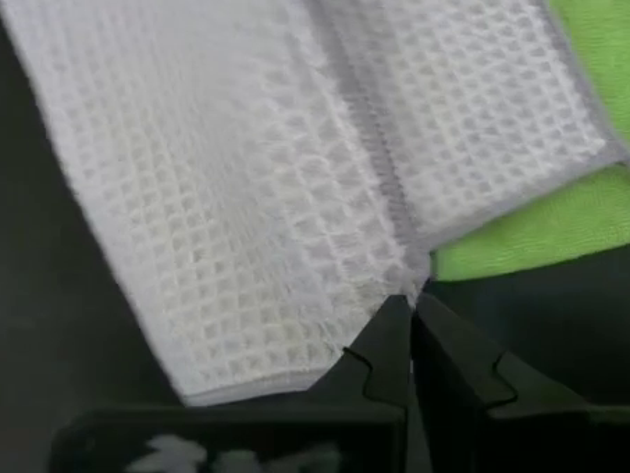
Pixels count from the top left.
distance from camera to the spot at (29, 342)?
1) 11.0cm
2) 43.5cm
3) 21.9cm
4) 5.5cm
3
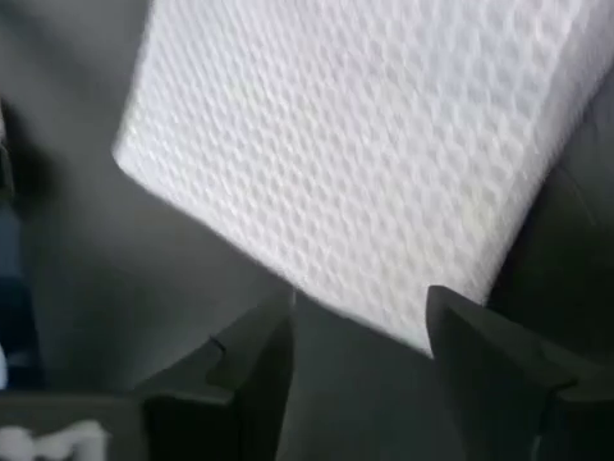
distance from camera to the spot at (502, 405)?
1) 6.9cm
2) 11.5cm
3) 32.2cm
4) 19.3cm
1
